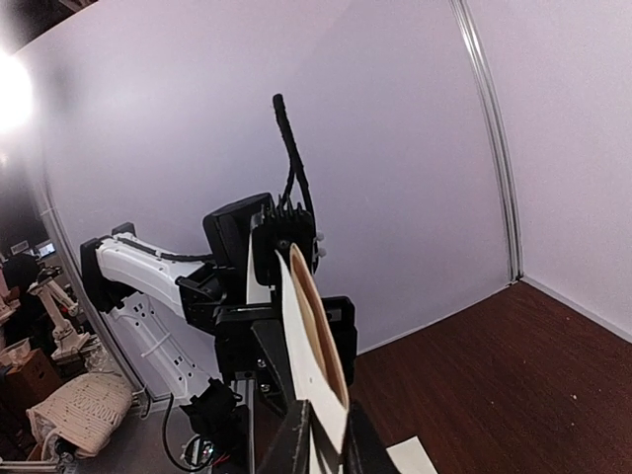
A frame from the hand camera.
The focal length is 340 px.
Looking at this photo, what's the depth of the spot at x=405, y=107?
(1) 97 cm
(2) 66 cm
(2) 66 cm

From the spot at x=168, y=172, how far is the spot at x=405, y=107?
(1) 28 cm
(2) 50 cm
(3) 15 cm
(2) 50 cm

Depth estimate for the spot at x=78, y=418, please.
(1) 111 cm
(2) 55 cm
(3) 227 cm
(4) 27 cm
(2) 55 cm

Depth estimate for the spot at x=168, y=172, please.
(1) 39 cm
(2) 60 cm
(2) 60 cm

